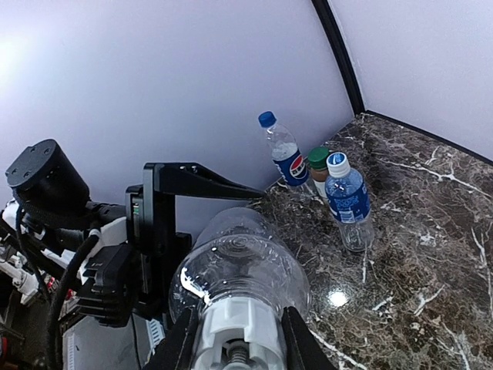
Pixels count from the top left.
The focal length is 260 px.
To reach the blue-labelled bottle at (350, 202), does the blue cap at (266, 119) need to go left or right, judging by the image?
right
is the claw on the left of the Pepsi bottle at (285, 159)? Write 1 for yes and 0 for no.
1
To open up space between the gripper and the green cap at (318, 157), which way should the gripper move sideways?
left
Picture-wise, is the blue-labelled bottle at (350, 202) up or down from the blue cap at (266, 119)?
down
